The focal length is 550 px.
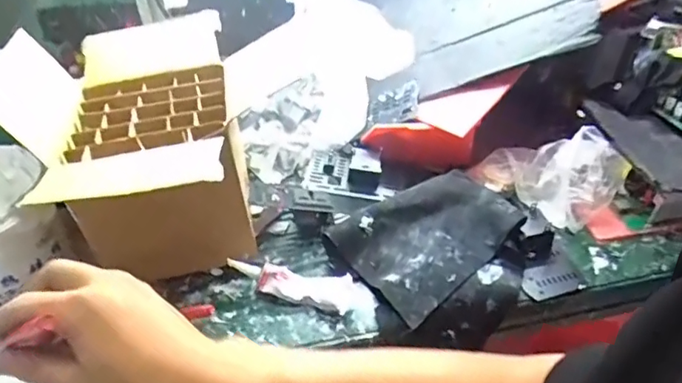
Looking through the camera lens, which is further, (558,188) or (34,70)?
(558,188)

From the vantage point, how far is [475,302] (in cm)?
48.8

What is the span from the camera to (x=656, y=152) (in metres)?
0.559

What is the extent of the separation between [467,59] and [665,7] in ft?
0.926

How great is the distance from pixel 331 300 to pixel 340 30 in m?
0.359

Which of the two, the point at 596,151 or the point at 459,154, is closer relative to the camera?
the point at 596,151

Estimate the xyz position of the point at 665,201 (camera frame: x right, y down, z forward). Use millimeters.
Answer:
(302, 9, 514)

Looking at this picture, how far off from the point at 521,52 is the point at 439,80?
0.343 feet

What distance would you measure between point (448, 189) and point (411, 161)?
109 millimetres

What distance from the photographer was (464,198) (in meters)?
0.555

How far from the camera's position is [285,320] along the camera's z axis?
496 mm

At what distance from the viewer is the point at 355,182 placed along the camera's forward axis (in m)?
0.616

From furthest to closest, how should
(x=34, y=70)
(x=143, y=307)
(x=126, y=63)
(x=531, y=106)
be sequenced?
(x=531, y=106) > (x=126, y=63) > (x=34, y=70) > (x=143, y=307)

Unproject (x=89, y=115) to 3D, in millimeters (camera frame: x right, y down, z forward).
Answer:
(-239, -72, 524)

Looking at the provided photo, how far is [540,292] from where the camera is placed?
0.495 metres

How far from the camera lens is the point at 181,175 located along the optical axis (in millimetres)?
394

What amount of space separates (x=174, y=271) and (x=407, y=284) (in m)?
0.221

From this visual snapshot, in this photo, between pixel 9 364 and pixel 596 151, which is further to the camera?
pixel 596 151

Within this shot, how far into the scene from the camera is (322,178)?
625mm

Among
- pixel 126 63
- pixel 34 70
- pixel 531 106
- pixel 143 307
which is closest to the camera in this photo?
pixel 143 307

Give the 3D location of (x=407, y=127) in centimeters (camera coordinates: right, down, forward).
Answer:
(7.4, -7.1, 61.4)

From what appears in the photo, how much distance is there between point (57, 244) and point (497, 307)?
1.333 feet

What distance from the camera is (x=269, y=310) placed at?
0.505 m
